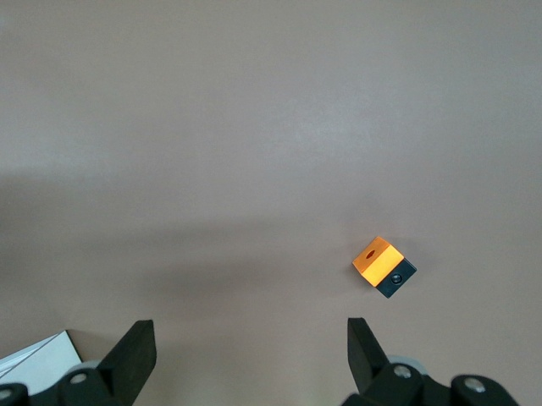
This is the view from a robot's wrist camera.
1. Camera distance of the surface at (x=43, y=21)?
Approximately 58.9 cm.
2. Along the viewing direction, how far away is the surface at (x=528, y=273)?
Roughly 61.6 cm from the viewpoint.
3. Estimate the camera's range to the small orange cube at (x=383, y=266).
The depth is 54.9 cm.
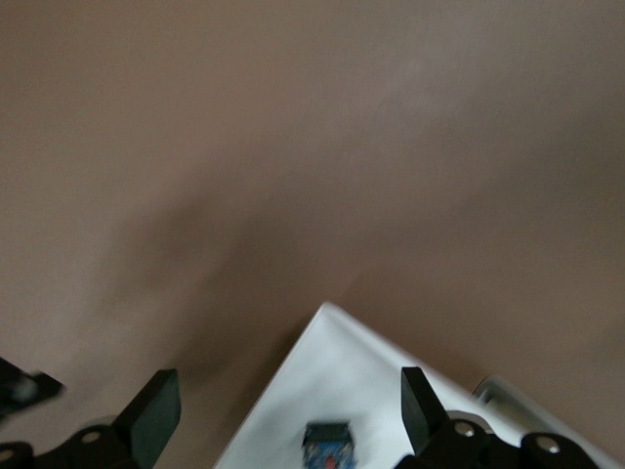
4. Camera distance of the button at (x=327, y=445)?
Approximately 31.4 cm.
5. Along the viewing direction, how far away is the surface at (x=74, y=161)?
Roughly 34.8 cm from the viewpoint.
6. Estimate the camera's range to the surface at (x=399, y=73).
The depth is 34.7 cm.
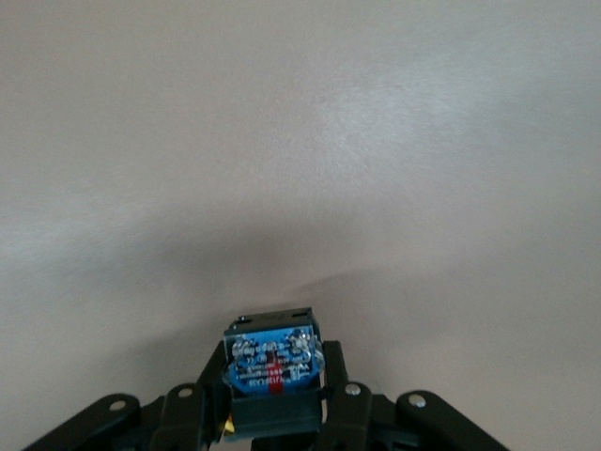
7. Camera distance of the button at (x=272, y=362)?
Approximately 12.2 cm.
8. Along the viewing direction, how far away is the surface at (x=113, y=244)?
Roughly 18.8 cm from the viewpoint.
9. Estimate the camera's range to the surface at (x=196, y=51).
The depth is 17.5 cm.
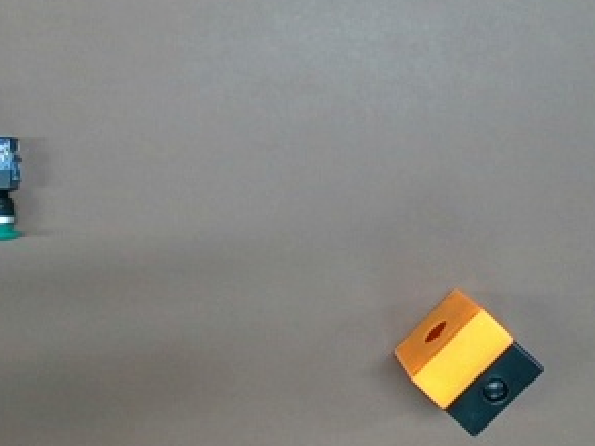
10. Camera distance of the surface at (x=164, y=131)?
Approximately 60.7 cm.
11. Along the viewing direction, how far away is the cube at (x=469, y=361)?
Roughly 56.8 cm from the viewpoint.
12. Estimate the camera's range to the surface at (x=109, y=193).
The depth is 61.1 cm.
